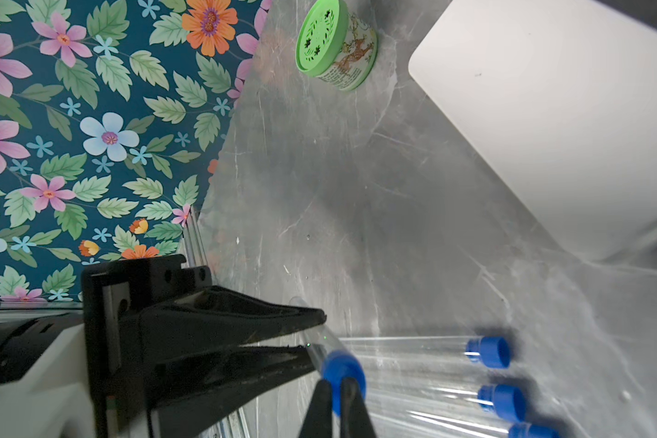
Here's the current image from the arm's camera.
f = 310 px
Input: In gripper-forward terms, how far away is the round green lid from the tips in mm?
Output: 256 mm
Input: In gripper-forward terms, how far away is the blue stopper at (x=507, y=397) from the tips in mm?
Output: 42 mm
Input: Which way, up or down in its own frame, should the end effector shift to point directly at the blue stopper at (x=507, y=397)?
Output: down
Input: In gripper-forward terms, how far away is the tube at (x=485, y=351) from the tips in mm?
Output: 60 mm
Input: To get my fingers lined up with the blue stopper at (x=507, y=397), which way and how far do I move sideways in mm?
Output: right 91 mm
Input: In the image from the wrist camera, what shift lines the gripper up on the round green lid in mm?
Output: left 6 mm, up 104 mm
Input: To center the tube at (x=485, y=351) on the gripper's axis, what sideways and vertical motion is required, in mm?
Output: right 86 mm, down 48 mm
